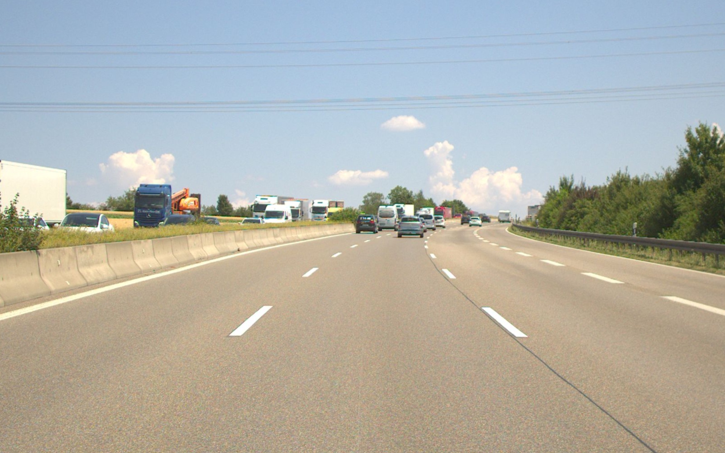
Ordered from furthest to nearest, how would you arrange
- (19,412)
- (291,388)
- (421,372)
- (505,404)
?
(421,372), (291,388), (505,404), (19,412)

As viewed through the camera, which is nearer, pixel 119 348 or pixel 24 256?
pixel 119 348

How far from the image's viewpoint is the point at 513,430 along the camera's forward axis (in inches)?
447

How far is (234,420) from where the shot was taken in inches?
457

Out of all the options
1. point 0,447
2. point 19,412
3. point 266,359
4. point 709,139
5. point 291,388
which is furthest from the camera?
point 709,139

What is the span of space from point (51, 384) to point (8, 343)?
450cm

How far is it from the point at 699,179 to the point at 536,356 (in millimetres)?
59838

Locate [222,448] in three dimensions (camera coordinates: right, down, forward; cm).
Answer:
(-93, 146, 1029)

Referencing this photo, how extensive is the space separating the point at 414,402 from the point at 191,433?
2.53 m

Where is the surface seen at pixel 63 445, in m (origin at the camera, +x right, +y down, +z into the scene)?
(-1.98, 1.44, 10.29)

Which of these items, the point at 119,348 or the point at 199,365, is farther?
the point at 119,348

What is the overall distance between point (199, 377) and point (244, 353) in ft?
8.45

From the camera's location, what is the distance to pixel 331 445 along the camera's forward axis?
10441mm

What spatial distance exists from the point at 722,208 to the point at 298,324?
146 ft

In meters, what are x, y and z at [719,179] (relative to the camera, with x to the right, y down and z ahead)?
(17.37, -2.28, 75.29)

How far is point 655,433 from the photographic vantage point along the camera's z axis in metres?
11.3

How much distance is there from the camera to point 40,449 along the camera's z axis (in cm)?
1020

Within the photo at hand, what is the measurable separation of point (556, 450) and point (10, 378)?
611 centimetres

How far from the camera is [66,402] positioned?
1261 centimetres

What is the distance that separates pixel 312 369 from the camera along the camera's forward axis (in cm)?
1551

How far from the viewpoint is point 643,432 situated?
11229 millimetres

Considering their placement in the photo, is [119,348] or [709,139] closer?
[119,348]

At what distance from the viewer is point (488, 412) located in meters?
12.3
